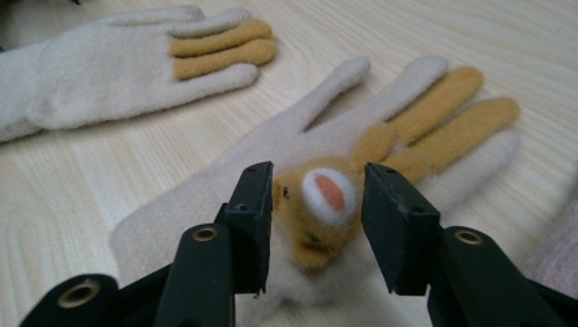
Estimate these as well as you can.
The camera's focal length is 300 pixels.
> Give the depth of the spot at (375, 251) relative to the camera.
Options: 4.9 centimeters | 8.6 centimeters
8.6 centimeters
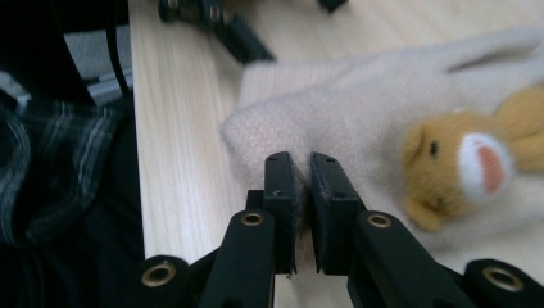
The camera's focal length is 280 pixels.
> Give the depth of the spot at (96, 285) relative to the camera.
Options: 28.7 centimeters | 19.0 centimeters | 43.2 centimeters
19.0 centimeters
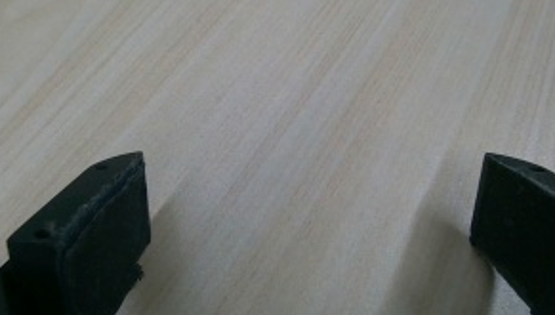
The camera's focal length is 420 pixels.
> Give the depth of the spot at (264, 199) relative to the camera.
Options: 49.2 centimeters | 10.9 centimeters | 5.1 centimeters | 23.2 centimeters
10.9 centimeters
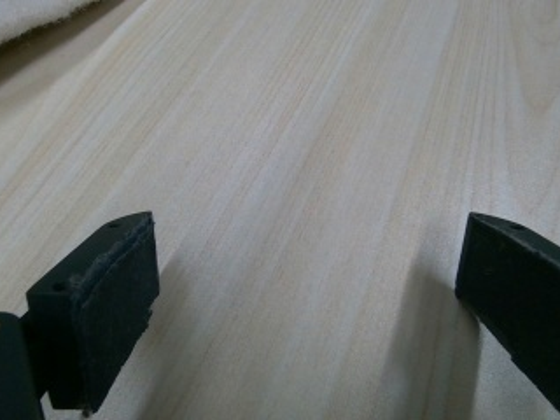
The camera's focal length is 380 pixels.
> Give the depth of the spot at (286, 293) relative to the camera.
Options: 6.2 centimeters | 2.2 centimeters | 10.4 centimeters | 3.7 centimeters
10.4 centimeters
